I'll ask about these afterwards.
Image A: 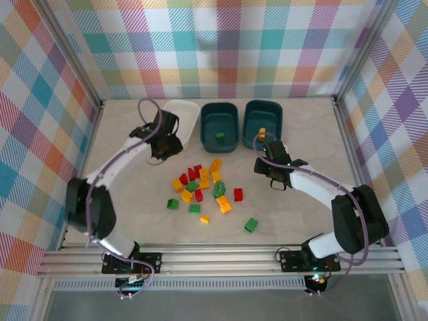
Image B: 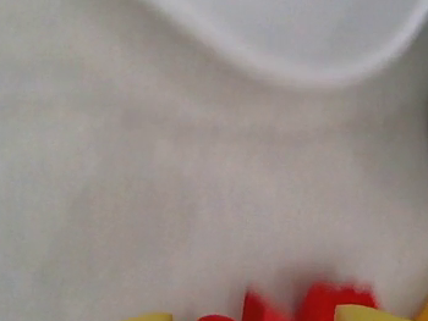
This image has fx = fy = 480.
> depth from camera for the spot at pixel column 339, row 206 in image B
Around 23.9 centimetres.
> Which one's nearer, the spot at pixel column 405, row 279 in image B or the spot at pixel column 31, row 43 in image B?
the spot at pixel column 31, row 43 in image B
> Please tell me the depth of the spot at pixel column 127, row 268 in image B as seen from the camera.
The spot at pixel column 127, row 268 in image B sits about 22.2 centimetres away.
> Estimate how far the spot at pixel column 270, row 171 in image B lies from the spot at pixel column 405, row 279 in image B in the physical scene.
About 9.5 centimetres, straight-line.
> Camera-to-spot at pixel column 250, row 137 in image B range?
It's roughly 23.0 centimetres from the lens.
